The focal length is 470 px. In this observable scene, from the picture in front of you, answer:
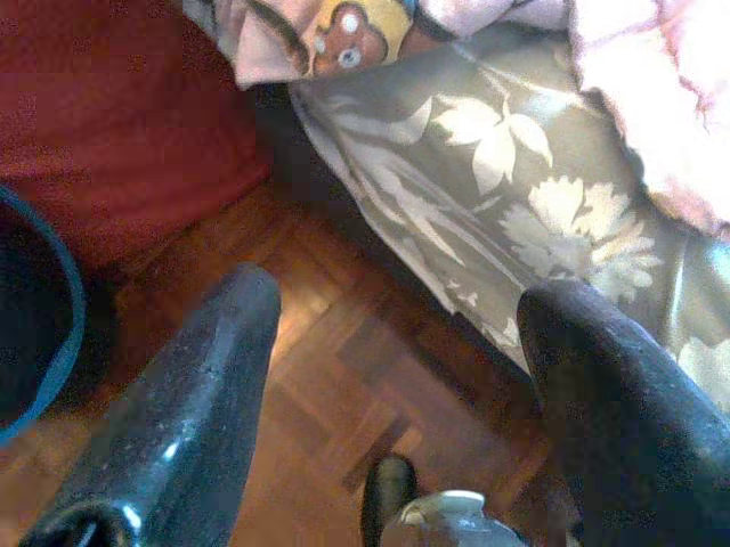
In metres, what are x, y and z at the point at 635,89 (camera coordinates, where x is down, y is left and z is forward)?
(-0.110, -0.158, 0.267)

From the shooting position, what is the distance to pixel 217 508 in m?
0.065

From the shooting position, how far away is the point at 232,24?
0.357 m

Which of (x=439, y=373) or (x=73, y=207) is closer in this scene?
(x=73, y=207)

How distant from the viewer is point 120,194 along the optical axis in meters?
0.519

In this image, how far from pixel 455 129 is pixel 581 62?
8.6 centimetres

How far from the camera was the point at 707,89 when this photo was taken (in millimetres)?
257

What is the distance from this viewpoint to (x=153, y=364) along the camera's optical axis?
0.218ft

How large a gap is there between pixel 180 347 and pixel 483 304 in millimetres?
424

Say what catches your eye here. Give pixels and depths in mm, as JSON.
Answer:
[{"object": "floor", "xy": [341, 388], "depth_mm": 663}]

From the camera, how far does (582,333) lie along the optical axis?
0.257 feet

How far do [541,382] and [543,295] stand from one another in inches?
0.70

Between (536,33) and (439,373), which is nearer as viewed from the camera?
(536,33)

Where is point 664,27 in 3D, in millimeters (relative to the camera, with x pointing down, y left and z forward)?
(-142, -169, 260)

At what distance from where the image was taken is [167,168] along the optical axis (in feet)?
1.757

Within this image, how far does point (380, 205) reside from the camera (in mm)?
487

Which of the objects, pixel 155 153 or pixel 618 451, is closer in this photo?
pixel 618 451

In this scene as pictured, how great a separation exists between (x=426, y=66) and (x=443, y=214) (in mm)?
138
